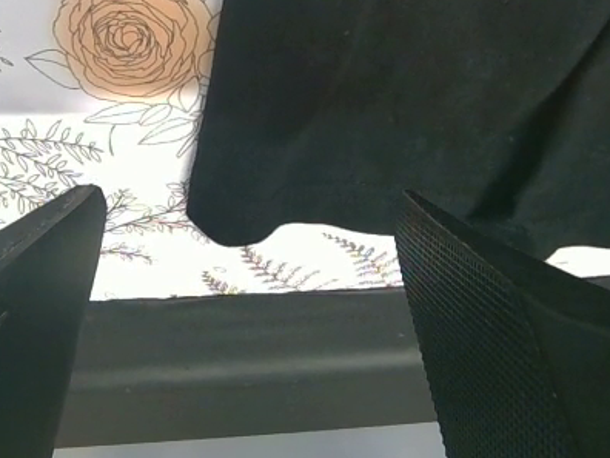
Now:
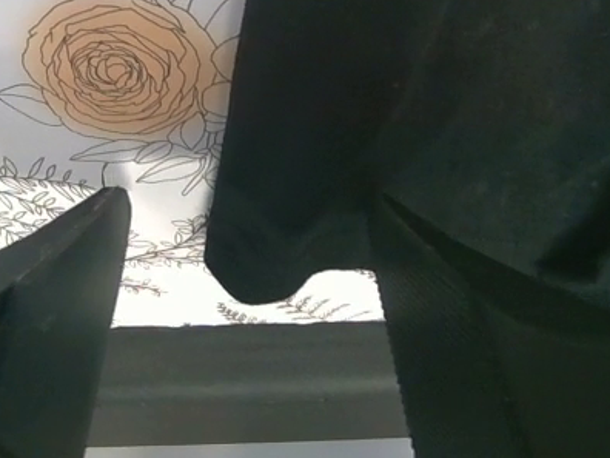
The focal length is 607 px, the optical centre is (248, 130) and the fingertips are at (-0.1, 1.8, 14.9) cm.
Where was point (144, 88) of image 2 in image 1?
[151, 54]
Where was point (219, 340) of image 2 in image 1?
[201, 314]
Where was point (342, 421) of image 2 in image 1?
[315, 409]
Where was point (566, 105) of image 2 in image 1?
[481, 63]
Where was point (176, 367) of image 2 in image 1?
[161, 346]
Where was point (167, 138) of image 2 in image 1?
[167, 100]
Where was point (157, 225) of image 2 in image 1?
[153, 188]
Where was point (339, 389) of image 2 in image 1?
[312, 370]
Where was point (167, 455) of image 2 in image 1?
[141, 454]
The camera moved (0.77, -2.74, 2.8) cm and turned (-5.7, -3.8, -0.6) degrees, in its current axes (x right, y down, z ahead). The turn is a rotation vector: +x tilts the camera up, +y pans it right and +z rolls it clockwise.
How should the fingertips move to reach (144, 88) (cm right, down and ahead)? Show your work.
Match in image 1: (151, 54)
Lens distortion: small
Corrected for the turn = (151, 54) rotated by (5.7, 3.8, 0.6) degrees = (192, -8)
Disparity in y = -8 − 88 = -96 px
Pixels from centre = -8 − 130 = -138 px
Depth = (focal length × move down − pixels from centre × move ahead) / disparity = (607 × (-2.74) − (-138) × 2.8) / (-96) = (-1663.18 − (-386.4)) / (-96) = -1276.78 / (-96) = 13.3 cm
Right of the camera = (x − centre x) × depth / focal length = (144 − 248) × 13.3 / 607 = -2.3 cm
Down from the camera = (y − centre y) × depth / focal length = (88 − 130) × 13.3 / 607 = -0.9 cm
Offset = (right, down, depth) − fingertips = (-2.3, -0.9, 13.3) − (-0.1, 1.8, 14.9) = (-2.2, -2.7, -1.6) cm
Would closing now pinch that exact spot? no
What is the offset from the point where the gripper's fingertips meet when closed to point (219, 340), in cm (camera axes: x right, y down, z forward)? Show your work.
Match in image 1: (201, 314)
Lens distortion: small
Corrected for the turn = (201, 314) rotated by (5.7, 3.8, 0.6) degrees = (240, 249)
Disparity in y = 249 − 340 = -91 px
Pixels from centre = 249 − 130 = 119 px
Depth = (focal length × move down − pixels from centre × move ahead) / disparity = (607 × (-2.74) − 119 × 2.8) / (-91) = (-1663.18 − 333.2) / (-91) = -1996.38 / (-91) = 21.9 cm
Right of the camera = (x − centre x) × depth / focal length = (219 − 248) × 21.9 / 607 = -1.0 cm
Down from the camera = (y − centre y) × depth / focal length = (340 − 130) × 21.9 / 607 = 7.6 cm
Offset = (right, down, depth) − fingertips = (-1.0, 7.6, 21.9) − (-0.1, 1.8, 14.9) = (-0.9, 5.8, 7.0) cm
Would closing now pinch that exact spot? no
